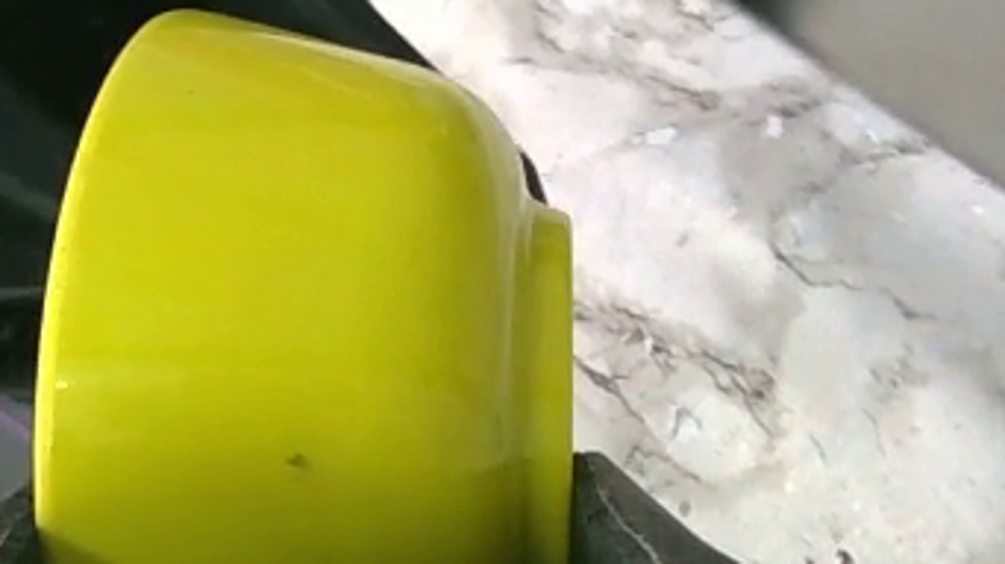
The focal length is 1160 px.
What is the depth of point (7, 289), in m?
0.188
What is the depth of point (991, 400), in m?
0.288
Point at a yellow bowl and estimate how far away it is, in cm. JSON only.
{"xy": [304, 456], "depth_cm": 11.4}
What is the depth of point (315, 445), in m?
0.114
